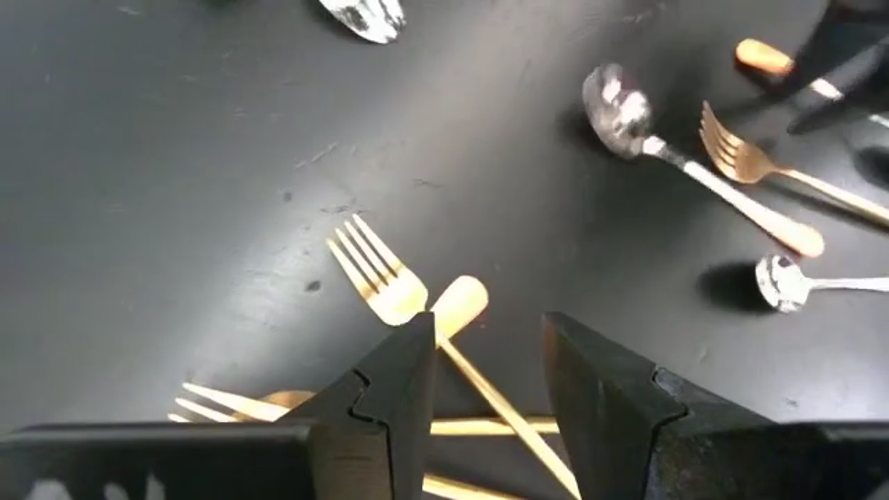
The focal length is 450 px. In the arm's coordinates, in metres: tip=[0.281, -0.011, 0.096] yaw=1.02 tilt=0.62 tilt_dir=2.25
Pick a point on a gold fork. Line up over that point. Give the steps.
Gold fork: at (391, 286)
Going straight down, the gripper lands at: (419, 345)
Offset right in the image ≈ -0.015 m
Offset up in the image ≈ 0.027 m
Image right, in the arm's axes = (cos(yaw), sin(yaw)) = (cos(1.02), sin(1.02)) = (0.523, 0.852)
Image up, in the arm's axes = (-sin(yaw), cos(yaw)) = (-0.852, 0.523)
Move = offset right * image right + offset up * image up = -0.015 * (0.523, 0.852) + 0.027 * (-0.852, 0.523) = (-0.031, 0.001) m
Target = tip + move = (0.281, -0.011) + (-0.031, 0.001) = (0.250, -0.010) m
Distance to move = sqrt((-0.031)^2 + 0.001^2) = 0.031 m
Lined up before moving (within 0.02 m)? 0.031 >= 0.02, so no
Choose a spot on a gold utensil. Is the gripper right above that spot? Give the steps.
Gold utensil: at (742, 160)
Going straight down, the gripper lands at: (419, 345)
Offset right in the image ≈ 0.195 m
Offset up in the image ≈ 0.109 m
Image right, in the arm's axes = (cos(yaw), sin(yaw)) = (cos(1.02), sin(1.02)) = (0.523, 0.852)
Image up, in the arm's axes = (-sin(yaw), cos(yaw)) = (-0.852, 0.523)
Move = offset right * image right + offset up * image up = 0.195 * (0.523, 0.852) + 0.109 * (-0.852, 0.523) = (0.009, 0.223) m
Target = tip + move = (0.281, -0.011) + (0.009, 0.223) = (0.290, 0.212) m
Distance to move = sqrt(0.009^2 + 0.223^2) = 0.223 m
Lined up (within 0.02 m)? 0.223 >= 0.02, so no
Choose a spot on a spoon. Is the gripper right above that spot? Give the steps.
Spoon: at (616, 102)
Going straight down, the gripper lands at: (419, 345)
Offset right in the image ≈ 0.109 m
Offset up in the image ≈ 0.135 m
Image right, in the arm's axes = (cos(yaw), sin(yaw)) = (cos(1.02), sin(1.02)) = (0.523, 0.852)
Image up, in the arm's axes = (-sin(yaw), cos(yaw)) = (-0.852, 0.523)
Move = offset right * image right + offset up * image up = 0.109 * (0.523, 0.852) + 0.135 * (-0.852, 0.523) = (-0.058, 0.163) m
Target = tip + move = (0.281, -0.011) + (-0.058, 0.163) = (0.223, 0.152) m
Distance to move = sqrt((-0.058)^2 + 0.163^2) = 0.173 m
Lined up (within 0.02 m)? 0.173 >= 0.02, so no
